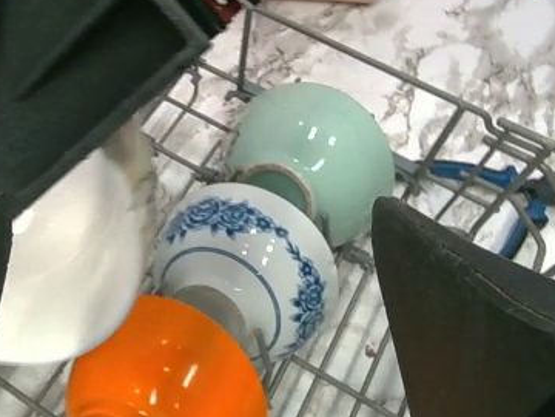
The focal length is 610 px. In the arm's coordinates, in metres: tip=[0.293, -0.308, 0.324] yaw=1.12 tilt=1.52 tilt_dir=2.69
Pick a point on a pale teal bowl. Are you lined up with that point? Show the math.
Pale teal bowl: pixel (310, 145)
Where the gripper would land if lowered vertically: (192, 396)
Offset right in the image ≈ 0.070 m
Offset up in the image ≈ 0.145 m
Image right, in the arm's axes = (cos(yaw), sin(yaw)) = (cos(1.12), sin(1.12)) = (0.436, 0.900)
Image up, in the arm's axes = (-sin(yaw), cos(yaw)) = (-0.900, 0.436)
Move = offset right × image right + offset up × image up = 0.070 × (0.436, 0.900) + 0.145 × (-0.900, 0.436) = (-0.100, 0.126) m
New position = tip + move = (0.293, -0.308) + (-0.100, 0.126) = (0.193, -0.182) m
Length of the move = √((-0.100)² + 0.126²) = 0.161 m
Lined up (within 0.02 m)? 0.161 ≥ 0.02, so no
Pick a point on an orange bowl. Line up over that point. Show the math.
Orange bowl: pixel (167, 403)
Where the gripper would land if lowered vertically: (192, 396)
Offset right in the image ≈ -0.012 m
Offset up in the image ≈ -0.003 m
Image right, in the arm's axes = (cos(yaw), sin(yaw)) = (cos(1.12), sin(1.12)) = (0.436, 0.900)
Image up, in the arm's axes = (-sin(yaw), cos(yaw)) = (-0.900, 0.436)
Move = offset right × image right + offset up × image up = -0.012 × (0.436, 0.900) + (-0.003) × (-0.900, 0.436) = (-0.003, -0.012) m
New position = tip + move = (0.293, -0.308) + (-0.003, -0.012) = (0.290, -0.320) m
Length of the move = √((-0.003)² + (-0.012)²) = 0.012 m
Lined up already (within 0.02 m)? 0.012 < 0.02, so yes
